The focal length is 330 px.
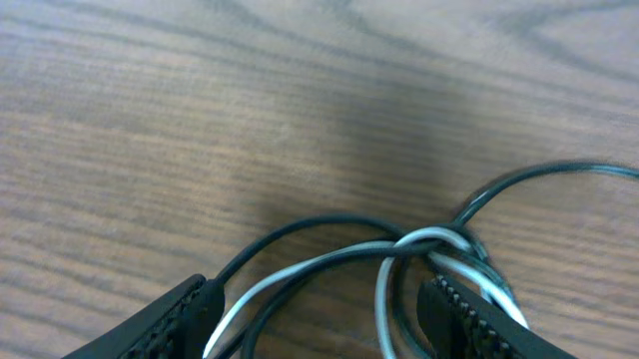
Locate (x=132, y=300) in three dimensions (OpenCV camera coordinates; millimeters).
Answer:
(-84, 53, 141)

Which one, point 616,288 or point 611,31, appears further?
point 611,31

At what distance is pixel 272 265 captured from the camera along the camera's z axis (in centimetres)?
14.6

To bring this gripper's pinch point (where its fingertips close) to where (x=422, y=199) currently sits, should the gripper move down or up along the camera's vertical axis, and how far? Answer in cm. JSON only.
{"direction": "up", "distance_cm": 2.4}

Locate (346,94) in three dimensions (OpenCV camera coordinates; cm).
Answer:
(1.4, -4.8, 18.0)

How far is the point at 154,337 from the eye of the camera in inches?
2.46

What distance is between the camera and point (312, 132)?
6.74 inches

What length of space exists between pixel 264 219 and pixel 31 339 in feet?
0.356

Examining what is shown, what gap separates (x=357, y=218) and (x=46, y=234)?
0.148m

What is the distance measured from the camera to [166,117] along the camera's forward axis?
175mm

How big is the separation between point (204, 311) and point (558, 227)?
6.30 inches

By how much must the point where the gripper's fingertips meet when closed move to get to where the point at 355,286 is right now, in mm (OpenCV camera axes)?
(16, 13, 48)

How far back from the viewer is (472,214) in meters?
0.153

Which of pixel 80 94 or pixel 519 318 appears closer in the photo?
pixel 519 318

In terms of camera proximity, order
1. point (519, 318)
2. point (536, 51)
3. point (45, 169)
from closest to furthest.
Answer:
point (519, 318), point (45, 169), point (536, 51)

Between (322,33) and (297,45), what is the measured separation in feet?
0.059

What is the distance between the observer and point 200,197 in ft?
0.520

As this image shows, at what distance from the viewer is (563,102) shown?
0.178 m

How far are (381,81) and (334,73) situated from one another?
0.027 meters

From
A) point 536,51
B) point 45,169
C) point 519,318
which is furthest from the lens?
point 536,51

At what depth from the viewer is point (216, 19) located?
0.201 meters

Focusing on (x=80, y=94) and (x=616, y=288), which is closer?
(x=616, y=288)

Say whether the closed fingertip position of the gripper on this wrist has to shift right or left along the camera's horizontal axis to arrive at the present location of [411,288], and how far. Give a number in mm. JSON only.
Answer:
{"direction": "right", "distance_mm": 40}

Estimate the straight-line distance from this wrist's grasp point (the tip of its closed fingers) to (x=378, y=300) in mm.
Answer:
54

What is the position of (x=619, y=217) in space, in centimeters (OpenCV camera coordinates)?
(14.2, 1.8, 15.4)

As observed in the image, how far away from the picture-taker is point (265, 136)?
17.0 centimetres

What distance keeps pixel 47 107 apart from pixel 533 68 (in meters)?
0.276
